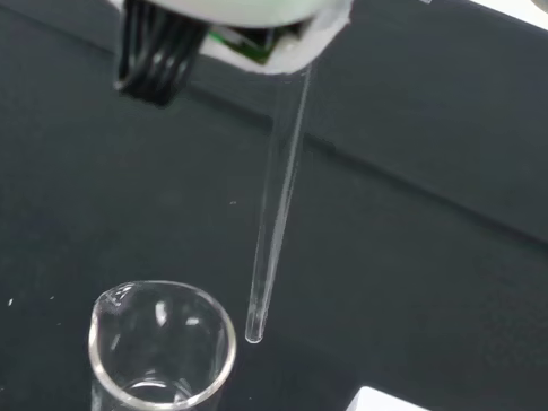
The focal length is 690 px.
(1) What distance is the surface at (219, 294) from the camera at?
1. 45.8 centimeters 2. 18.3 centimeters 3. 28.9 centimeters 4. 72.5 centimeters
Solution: 1
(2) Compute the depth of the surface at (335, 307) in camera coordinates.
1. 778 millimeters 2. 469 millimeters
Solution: 2
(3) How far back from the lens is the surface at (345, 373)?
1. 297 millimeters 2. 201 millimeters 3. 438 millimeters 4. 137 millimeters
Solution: 3
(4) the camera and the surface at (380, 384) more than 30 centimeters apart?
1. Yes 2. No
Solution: 1
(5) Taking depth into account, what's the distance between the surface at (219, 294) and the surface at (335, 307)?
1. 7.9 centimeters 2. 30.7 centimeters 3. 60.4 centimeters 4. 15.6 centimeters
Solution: 1
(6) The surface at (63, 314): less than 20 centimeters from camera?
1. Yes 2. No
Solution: 2
